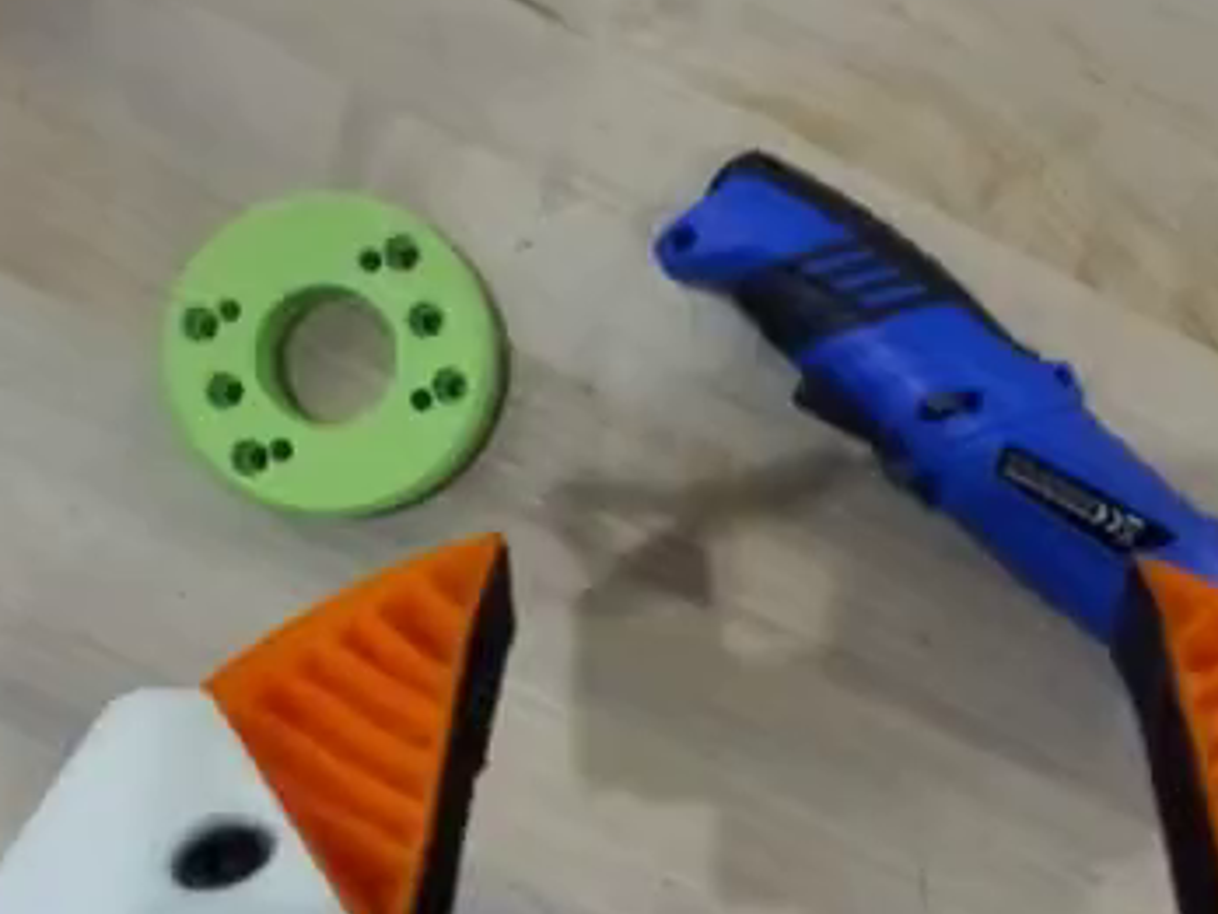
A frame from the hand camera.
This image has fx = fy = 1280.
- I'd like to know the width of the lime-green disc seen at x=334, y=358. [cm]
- 8 cm.
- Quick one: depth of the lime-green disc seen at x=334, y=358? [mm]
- 329 mm.
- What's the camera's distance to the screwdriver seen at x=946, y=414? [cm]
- 30 cm.
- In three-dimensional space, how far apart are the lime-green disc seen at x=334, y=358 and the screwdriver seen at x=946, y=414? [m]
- 0.16 m.
